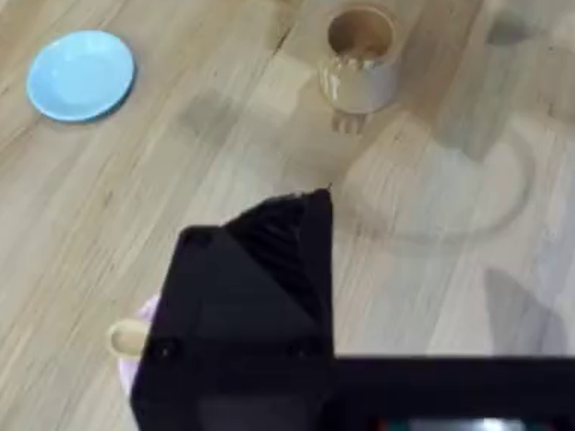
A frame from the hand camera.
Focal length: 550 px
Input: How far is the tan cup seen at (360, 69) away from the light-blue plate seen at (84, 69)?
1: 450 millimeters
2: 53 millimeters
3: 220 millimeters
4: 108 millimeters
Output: 3
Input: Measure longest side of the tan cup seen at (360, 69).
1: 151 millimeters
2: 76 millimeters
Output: 2
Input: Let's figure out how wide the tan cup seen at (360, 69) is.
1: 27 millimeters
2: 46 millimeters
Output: 2
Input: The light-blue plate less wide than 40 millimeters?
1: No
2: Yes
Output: 1
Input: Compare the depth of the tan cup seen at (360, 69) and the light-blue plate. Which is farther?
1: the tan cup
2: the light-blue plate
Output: 2
